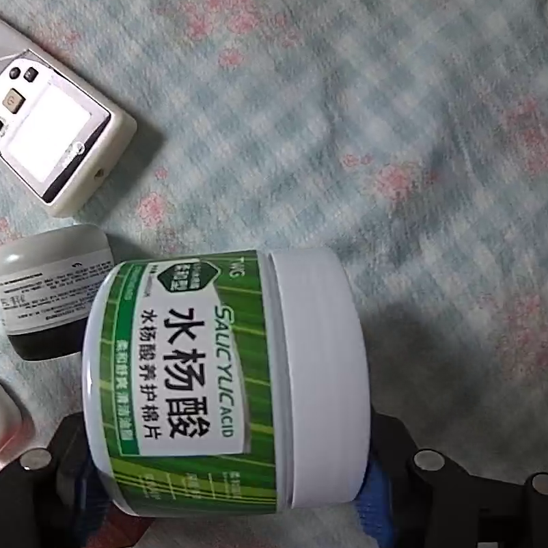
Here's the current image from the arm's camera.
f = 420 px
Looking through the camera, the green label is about 8.1 cm away.
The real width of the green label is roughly 3.4 cm.
